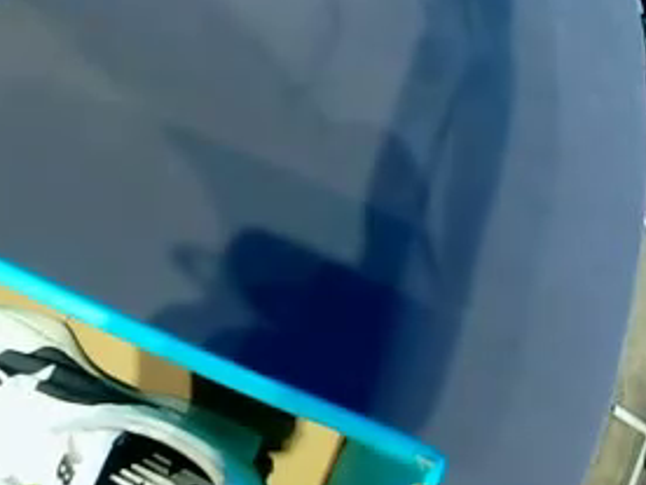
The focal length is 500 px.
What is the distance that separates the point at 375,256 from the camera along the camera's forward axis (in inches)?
14.43

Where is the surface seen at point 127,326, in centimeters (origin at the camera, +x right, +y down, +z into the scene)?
(-8.0, 3.4, 18.9)

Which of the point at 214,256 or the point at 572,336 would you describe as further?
the point at 572,336

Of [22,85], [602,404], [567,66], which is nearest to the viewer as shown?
[22,85]

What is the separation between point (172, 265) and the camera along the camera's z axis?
0.33m

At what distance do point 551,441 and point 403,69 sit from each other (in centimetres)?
33.8

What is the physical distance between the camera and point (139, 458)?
25.8cm

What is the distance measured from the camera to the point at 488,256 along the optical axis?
388 mm

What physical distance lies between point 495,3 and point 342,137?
25.6 centimetres

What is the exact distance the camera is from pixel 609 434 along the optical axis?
1.24m

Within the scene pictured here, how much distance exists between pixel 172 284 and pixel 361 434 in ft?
0.61

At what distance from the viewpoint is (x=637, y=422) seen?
126.9 cm

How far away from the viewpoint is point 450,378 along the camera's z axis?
35.9cm

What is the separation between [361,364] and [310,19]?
0.948 ft

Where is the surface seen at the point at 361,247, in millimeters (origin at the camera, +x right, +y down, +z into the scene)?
(29, 3, 366)

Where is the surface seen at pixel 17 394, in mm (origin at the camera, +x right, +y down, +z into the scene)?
(-156, 76, 211)

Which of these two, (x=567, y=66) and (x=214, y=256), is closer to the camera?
(x=214, y=256)

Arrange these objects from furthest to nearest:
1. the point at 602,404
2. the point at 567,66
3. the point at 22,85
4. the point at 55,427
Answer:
the point at 567,66 → the point at 602,404 → the point at 22,85 → the point at 55,427

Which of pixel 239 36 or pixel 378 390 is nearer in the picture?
pixel 378 390

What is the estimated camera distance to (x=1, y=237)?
12.25 inches

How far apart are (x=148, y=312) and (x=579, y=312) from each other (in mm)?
359

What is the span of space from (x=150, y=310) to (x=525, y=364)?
296 millimetres

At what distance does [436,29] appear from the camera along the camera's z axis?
0.43 meters
